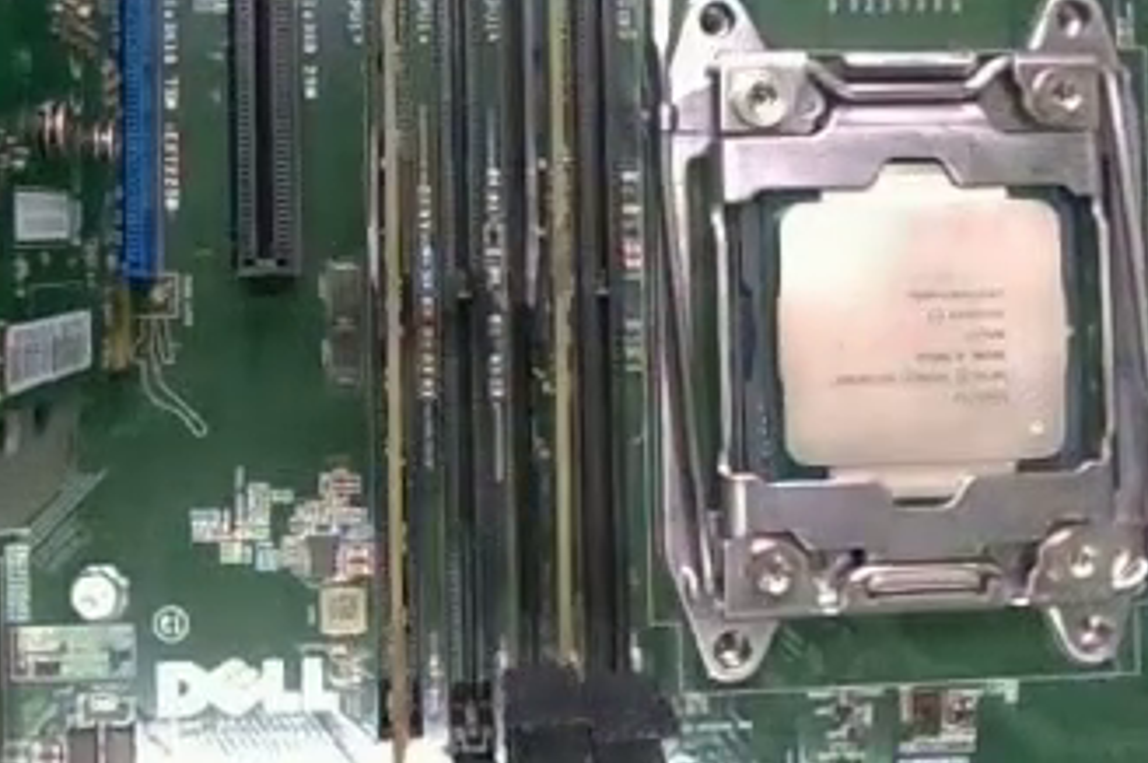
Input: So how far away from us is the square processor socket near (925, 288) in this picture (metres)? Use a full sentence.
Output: The square processor socket near (925, 288) lies at roughly 0.204 metres from the camera.
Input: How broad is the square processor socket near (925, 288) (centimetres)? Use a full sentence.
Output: A grasp on the square processor socket near (925, 288) requires a jaw opening of about 4.4 centimetres.
